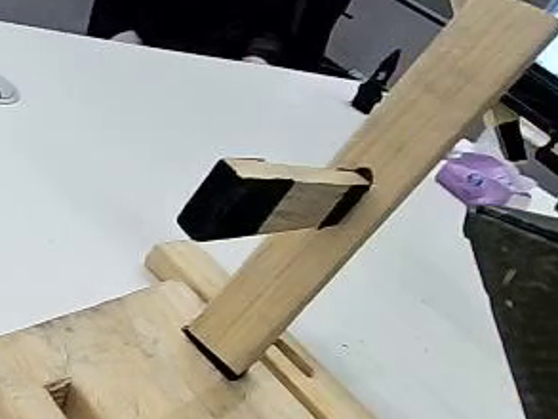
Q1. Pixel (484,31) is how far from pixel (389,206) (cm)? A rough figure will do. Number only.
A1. 9

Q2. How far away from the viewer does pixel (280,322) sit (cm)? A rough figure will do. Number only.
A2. 27

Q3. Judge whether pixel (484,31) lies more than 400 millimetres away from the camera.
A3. Nope.

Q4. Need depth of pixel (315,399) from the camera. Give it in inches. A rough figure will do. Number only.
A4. 12

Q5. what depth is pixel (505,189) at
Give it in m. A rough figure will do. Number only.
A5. 0.91

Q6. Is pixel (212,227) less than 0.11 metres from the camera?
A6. Nope.

